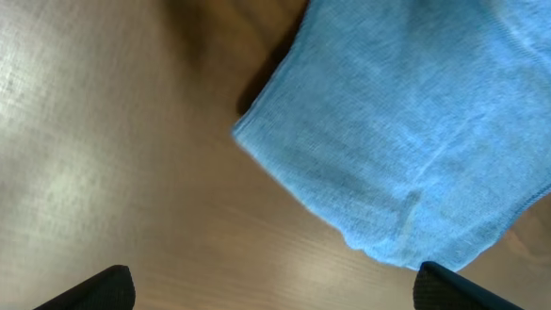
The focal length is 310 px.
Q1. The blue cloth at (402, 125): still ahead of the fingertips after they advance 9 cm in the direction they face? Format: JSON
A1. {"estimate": true}

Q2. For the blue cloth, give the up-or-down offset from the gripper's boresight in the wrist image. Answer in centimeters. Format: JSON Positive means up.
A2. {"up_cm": 1.3}

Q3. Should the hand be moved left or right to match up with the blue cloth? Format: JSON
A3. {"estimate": "right"}

